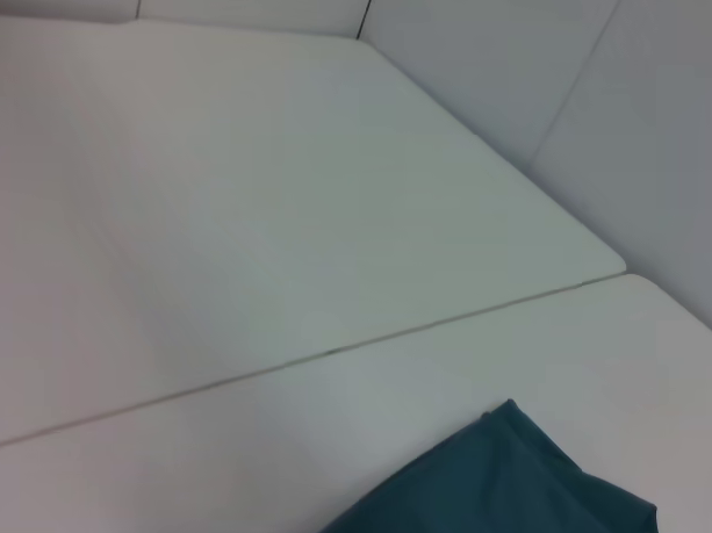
**Question:** Give the 3D distance separating pixel (x=286, y=316) and pixel (x=402, y=490).
**Answer:** 17.3 cm.

**Question:** How far does the camera sit from pixel (x=331, y=335)?
**Answer:** 57.9 cm.

**Question:** farther from camera: pixel (x=114, y=379) or pixel (x=476, y=115)?
**Answer:** Pixel (x=476, y=115).

**Question:** what is distance of pixel (x=192, y=404) to the camera
**Answer:** 47.5 cm.

